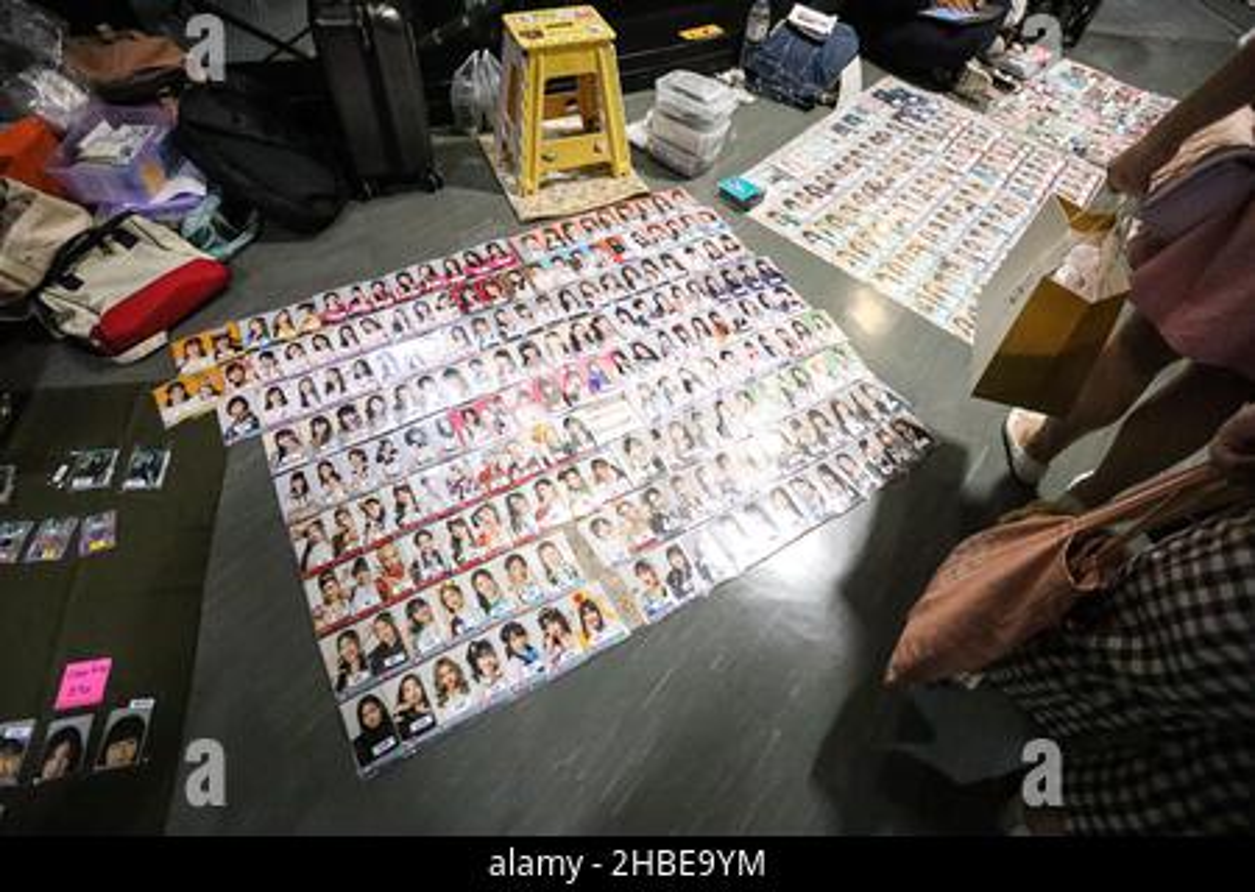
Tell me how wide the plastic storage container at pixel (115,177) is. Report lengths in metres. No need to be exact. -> ~0.3 meters
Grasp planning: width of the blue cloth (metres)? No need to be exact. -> ~0.3 meters
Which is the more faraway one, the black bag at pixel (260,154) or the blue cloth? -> the blue cloth
